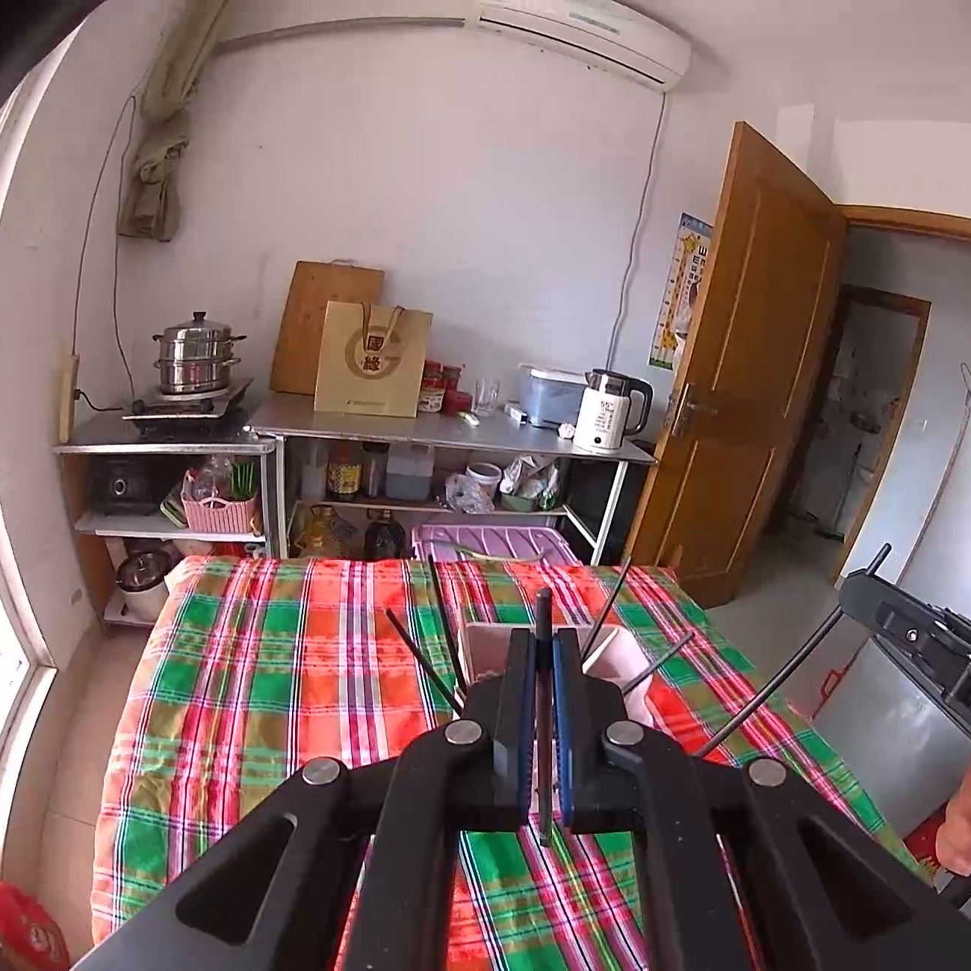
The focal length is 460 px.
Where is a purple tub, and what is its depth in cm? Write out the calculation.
Position in the image: (493, 541)
Opposite edges: (411, 541), (567, 545)
Size in the image = √((567 - 411)² + (545 - 541)²) = 156 px
True size ≈ 54.1 cm
Depth = focal length × true size / size in the image = 460 × 54.1 / 156 = 159.5 cm
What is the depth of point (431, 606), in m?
0.572
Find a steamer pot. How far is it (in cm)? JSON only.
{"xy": [193, 355], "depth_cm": 90.8}
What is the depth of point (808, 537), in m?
3.441
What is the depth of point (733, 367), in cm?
143.0
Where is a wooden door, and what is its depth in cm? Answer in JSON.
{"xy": [745, 358], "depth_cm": 143.8}
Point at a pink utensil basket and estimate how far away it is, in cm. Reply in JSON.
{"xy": [616, 658], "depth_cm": 38.7}
